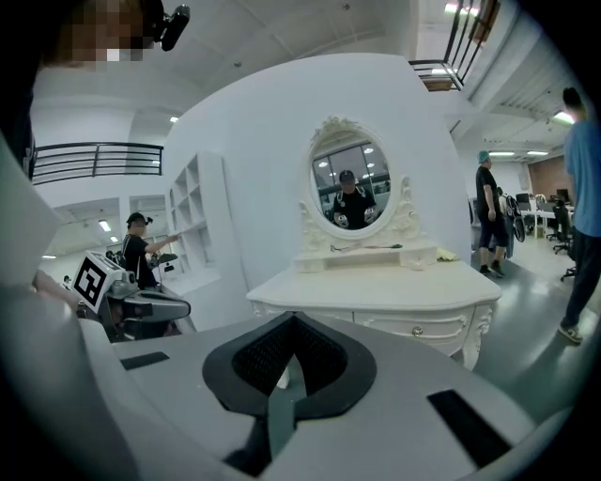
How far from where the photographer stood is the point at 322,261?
0.77 metres

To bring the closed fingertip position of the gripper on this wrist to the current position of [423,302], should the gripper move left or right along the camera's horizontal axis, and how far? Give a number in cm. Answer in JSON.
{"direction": "right", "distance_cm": 36.0}

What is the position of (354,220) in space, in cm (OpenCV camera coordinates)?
(30.4, -10.0, 76.4)

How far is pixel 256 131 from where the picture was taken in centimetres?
92.8

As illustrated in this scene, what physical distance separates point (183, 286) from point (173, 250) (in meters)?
1.05

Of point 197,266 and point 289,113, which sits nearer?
point 289,113

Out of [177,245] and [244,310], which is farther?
[177,245]

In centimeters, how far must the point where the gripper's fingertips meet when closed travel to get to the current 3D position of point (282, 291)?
55.8

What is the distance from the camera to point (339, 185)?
0.78m

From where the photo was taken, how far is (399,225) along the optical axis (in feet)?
2.09

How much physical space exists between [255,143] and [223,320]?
139.4cm

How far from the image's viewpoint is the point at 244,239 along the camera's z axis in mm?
1106

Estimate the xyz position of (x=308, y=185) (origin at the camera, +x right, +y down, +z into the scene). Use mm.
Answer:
(50, -321, 833)

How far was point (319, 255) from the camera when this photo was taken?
2.641ft

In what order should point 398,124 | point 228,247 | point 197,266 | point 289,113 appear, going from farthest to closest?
point 197,266 > point 228,247 > point 289,113 > point 398,124

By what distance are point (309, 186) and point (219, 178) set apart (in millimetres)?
822

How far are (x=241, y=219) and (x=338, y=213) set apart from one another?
2.480ft

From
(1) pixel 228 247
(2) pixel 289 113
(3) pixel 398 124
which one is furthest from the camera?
(1) pixel 228 247

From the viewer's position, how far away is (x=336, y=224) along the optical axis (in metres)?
0.81

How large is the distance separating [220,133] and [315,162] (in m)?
1.10

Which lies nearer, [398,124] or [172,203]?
[398,124]

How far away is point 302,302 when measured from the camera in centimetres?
50.2

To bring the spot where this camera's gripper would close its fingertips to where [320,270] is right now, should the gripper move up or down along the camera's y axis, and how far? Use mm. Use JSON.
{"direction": "down", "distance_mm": 125}

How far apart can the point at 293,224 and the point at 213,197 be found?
0.72 meters

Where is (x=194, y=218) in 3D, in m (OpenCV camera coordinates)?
(-0.965, -0.181, 1.120)

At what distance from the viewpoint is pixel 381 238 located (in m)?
0.69

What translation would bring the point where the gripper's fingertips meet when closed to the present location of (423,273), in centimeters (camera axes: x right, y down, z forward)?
(49.7, 8.9, 34.3)
